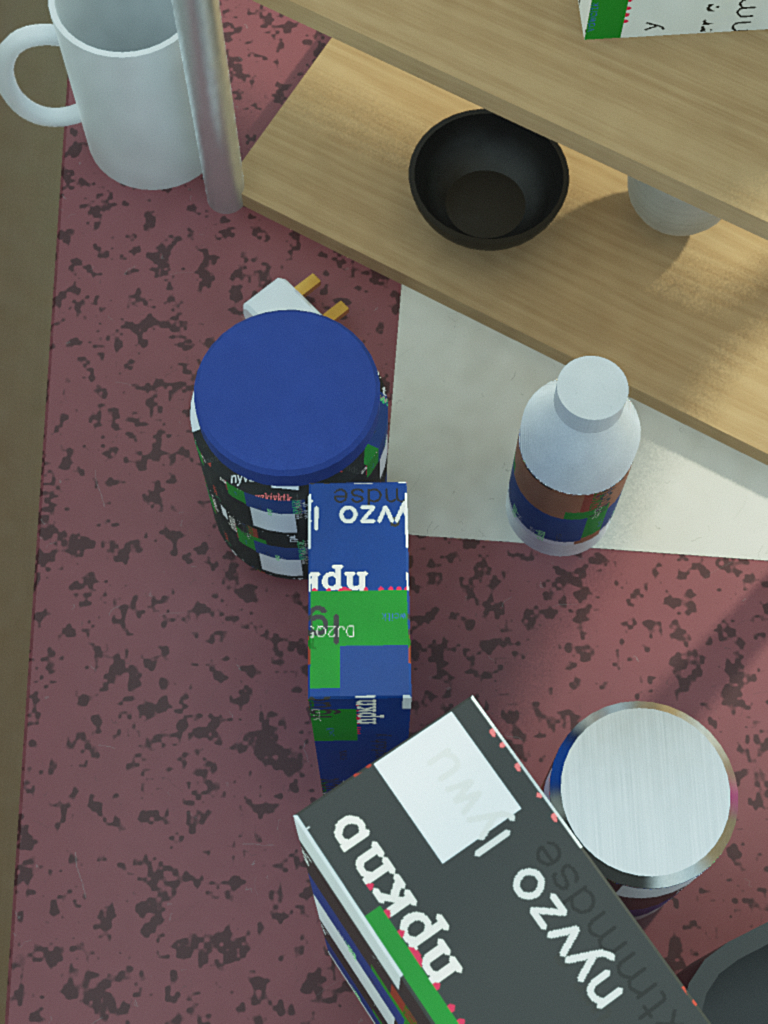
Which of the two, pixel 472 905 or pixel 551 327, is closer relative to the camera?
pixel 472 905

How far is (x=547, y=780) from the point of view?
2.022ft

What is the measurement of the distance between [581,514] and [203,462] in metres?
0.17

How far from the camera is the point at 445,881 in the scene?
38.9 centimetres

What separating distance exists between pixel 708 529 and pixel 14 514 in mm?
714

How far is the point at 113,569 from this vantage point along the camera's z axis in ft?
2.46

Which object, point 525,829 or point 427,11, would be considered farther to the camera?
point 427,11

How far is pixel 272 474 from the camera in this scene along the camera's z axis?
63.4cm

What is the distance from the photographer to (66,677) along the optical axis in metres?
0.73

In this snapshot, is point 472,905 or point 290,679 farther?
point 290,679

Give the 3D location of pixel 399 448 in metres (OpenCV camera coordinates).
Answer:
(0.008, -0.032, 0.774)

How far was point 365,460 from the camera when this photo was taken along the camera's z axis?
25.80 inches

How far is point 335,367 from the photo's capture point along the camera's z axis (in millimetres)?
652

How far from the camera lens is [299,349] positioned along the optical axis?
655mm

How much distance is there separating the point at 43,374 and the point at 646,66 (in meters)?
0.90

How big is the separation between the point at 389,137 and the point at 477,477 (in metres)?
0.20

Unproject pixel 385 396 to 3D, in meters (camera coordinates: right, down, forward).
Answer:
(0.001, -0.050, 0.668)

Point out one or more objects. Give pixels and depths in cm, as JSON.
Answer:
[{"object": "mug", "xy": [116, 87], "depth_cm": 75.2}, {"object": "bowl", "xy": [487, 180], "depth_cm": 81.7}]
